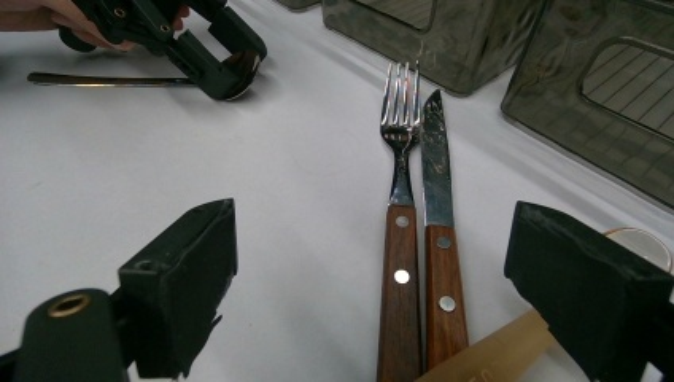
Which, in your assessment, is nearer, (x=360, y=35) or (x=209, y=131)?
(x=209, y=131)

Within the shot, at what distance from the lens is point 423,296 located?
0.463ft

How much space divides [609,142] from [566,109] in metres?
0.025

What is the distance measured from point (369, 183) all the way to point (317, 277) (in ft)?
0.189

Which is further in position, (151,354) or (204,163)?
(204,163)

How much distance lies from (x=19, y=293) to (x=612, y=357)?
0.685 ft

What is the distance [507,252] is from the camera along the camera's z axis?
3.77 inches

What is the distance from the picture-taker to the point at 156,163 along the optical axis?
19.8 cm

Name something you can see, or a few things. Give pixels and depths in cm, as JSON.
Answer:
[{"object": "wooden-handled fork", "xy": [401, 198], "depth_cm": 16.7}, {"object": "tan strip", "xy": [484, 354], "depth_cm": 10.6}]

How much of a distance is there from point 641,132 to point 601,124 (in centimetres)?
1.6

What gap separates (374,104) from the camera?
0.730ft

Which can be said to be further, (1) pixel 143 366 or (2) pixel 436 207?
(2) pixel 436 207

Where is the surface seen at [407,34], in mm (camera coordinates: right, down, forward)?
(47, -103, 226)

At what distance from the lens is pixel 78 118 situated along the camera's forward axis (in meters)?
0.229

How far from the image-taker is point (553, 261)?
7.8 cm

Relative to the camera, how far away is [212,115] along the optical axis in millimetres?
224

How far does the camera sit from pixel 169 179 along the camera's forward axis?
0.189 metres

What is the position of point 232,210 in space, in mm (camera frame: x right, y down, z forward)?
(-27, 5, 89)
